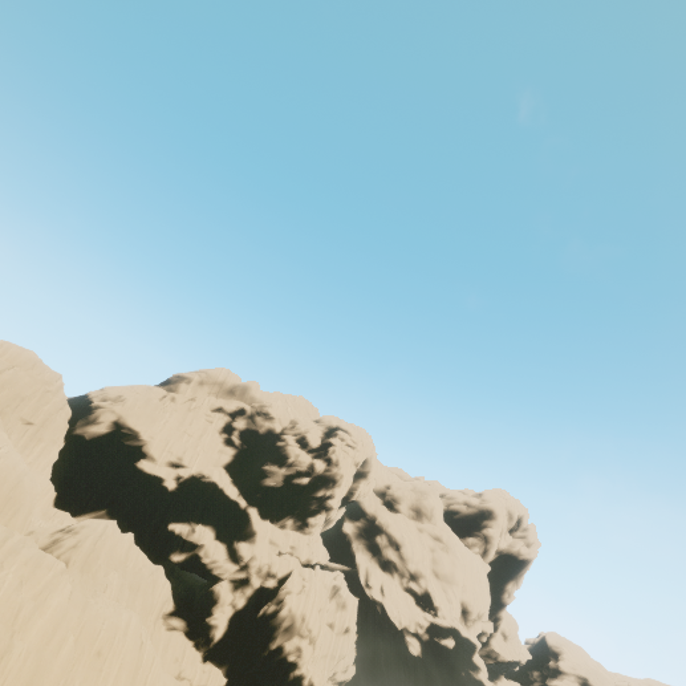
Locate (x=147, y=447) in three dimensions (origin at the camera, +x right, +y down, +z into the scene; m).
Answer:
(-23.65, 13.29, 51.81)

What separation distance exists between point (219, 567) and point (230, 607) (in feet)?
13.9

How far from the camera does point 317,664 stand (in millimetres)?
48060

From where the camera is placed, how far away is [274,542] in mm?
50041

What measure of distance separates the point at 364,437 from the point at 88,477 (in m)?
37.0

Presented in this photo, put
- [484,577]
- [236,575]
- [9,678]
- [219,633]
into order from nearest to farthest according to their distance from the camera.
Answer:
1. [9,678]
2. [219,633]
3. [236,575]
4. [484,577]

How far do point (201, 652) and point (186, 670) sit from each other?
2741mm

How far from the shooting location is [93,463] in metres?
50.2

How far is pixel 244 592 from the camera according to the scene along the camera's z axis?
44.6m

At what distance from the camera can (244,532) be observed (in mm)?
49792

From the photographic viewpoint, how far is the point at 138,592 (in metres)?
38.5

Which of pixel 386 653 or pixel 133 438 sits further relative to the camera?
pixel 386 653

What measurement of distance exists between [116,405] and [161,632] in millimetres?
26708

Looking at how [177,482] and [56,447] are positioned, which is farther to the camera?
[177,482]

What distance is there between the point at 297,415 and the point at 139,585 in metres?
33.2

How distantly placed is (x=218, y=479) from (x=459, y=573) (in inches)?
1702

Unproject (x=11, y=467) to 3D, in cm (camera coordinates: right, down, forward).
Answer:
(-2519, 984, 3270)

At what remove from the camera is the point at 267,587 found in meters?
45.6

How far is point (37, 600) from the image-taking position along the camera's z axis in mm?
23595

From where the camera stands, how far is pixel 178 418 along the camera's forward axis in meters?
57.9

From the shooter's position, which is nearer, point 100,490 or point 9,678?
point 9,678

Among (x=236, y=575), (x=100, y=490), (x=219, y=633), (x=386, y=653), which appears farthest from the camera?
(x=386, y=653)

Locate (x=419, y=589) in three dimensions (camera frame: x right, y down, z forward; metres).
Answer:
(12.02, 38.84, 62.48)
